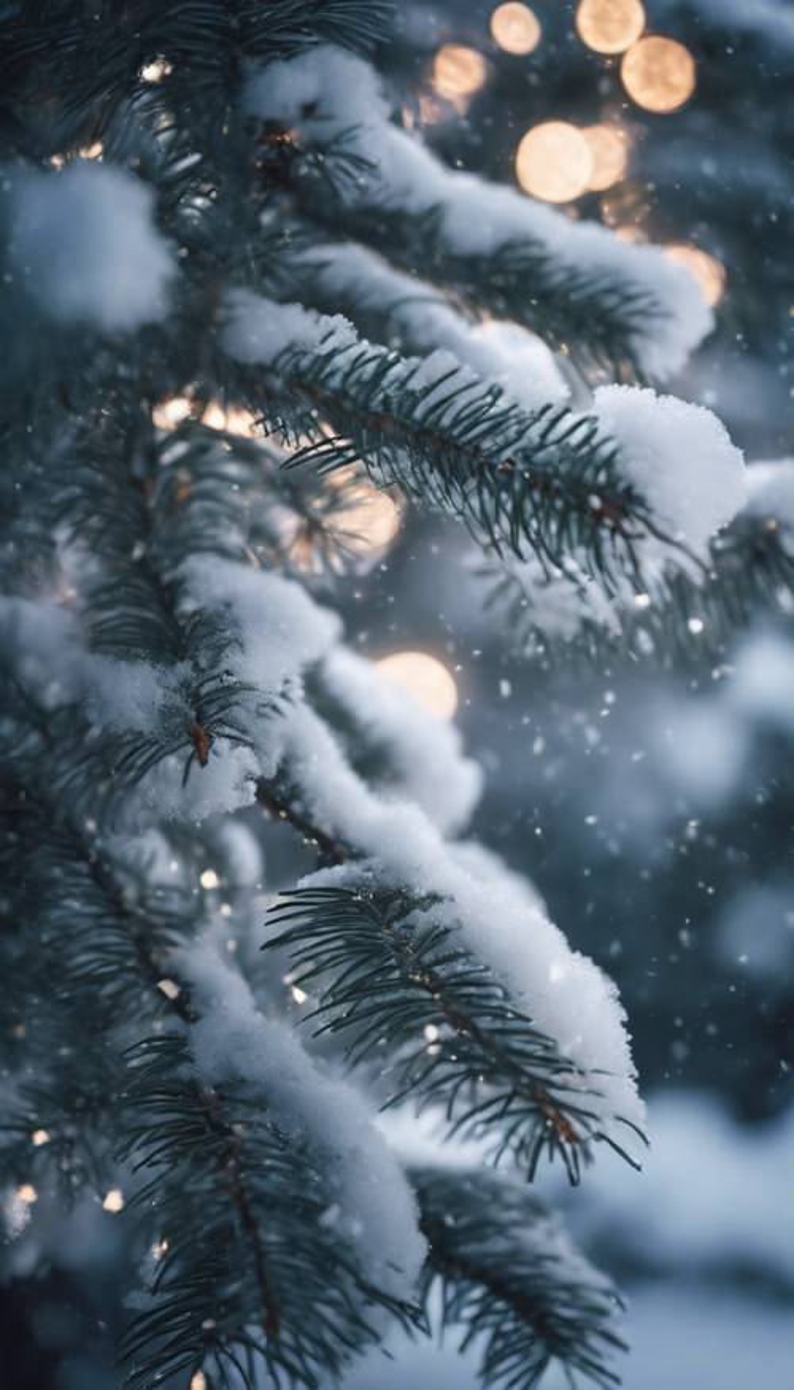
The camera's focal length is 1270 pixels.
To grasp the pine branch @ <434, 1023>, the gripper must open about 0.062 meters.
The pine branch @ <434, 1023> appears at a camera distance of 0.468 meters.
